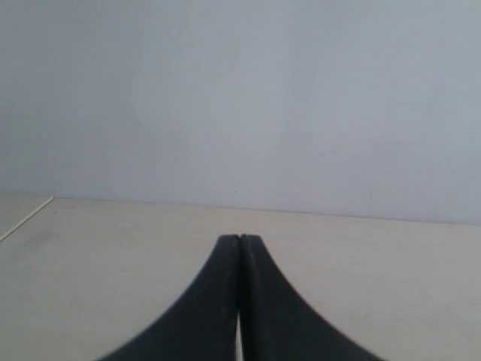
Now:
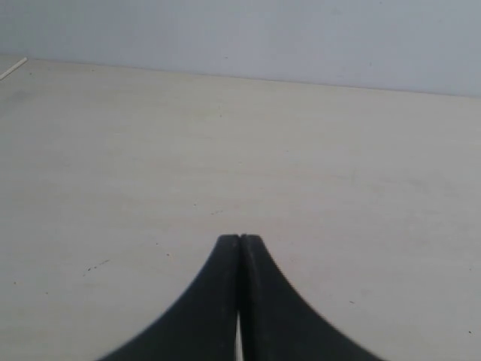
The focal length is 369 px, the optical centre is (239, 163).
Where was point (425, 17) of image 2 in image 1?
[414, 155]
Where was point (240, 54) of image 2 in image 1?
[248, 189]
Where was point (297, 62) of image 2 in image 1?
[302, 195]
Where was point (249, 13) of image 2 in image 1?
[255, 155]
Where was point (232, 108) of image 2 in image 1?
hidden
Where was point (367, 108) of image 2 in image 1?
[373, 239]
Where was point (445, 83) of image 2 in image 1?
[445, 212]
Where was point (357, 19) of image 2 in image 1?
[352, 158]
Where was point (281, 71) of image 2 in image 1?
[287, 203]
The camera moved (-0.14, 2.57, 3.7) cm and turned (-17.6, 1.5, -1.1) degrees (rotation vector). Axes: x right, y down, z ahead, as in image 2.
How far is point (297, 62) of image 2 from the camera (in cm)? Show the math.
In image 1: (302, 195)
Lens distortion: small
Without the rotation = (302, 195) rotated by (17.6, -1.5, 1.1) degrees = (294, 81)
Shift in y = 81 − 62 = 19 px
Pixels from centre = 81 − 163 = -82 px
Depth = (focal length × move down − pixels from centre × move ahead) ÷ shift = (369 × 2.57 − (-82) × 3.7) ÷ 19 = (948.33 − (-303.4)) ÷ 19 = 1251.73 ÷ 19 = 65.9 cm
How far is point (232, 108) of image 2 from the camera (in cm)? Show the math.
In image 1: hidden, so can't triangulate
Estimated depth ≈ 58.0 cm
